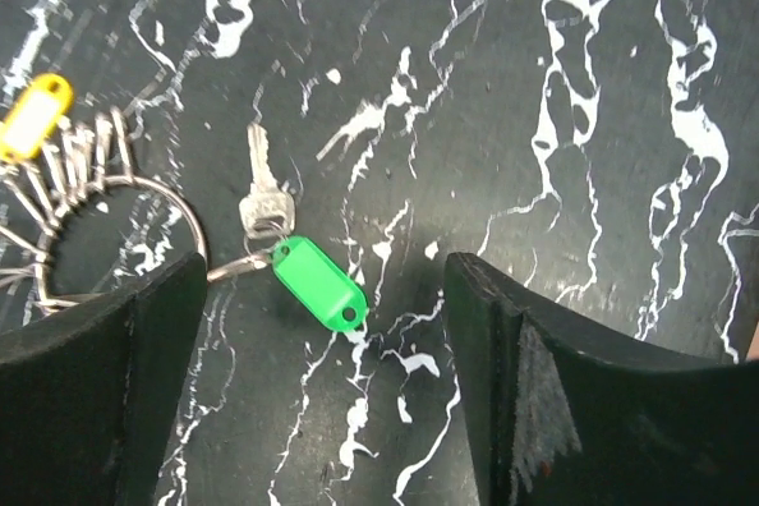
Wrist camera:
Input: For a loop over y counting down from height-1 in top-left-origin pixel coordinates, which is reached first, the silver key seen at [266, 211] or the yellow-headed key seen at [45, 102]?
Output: the silver key
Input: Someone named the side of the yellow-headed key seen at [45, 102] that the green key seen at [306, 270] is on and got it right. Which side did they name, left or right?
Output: right
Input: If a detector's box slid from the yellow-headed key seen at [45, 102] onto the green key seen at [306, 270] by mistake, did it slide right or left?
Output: right
